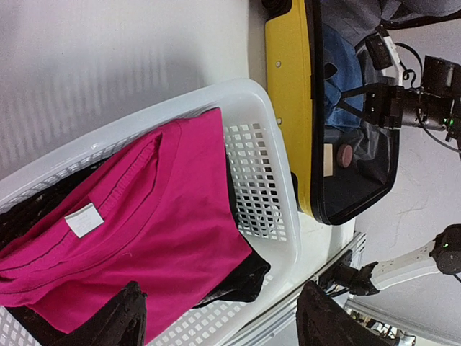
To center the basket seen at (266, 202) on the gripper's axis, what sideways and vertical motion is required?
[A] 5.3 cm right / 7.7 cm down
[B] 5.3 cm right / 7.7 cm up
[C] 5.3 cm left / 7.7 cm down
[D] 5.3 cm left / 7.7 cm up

A

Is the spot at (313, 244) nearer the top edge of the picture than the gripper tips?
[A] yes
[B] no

A

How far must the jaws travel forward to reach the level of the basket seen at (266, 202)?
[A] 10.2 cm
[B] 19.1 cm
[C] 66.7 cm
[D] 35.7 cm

B

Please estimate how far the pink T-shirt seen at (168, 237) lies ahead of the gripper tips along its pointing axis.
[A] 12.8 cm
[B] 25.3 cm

A

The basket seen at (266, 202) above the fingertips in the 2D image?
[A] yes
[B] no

A

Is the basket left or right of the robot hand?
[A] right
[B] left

A

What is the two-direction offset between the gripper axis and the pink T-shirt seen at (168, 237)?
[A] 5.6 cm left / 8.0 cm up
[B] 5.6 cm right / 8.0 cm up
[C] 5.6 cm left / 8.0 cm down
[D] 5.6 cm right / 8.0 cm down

C

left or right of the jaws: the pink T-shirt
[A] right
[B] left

B

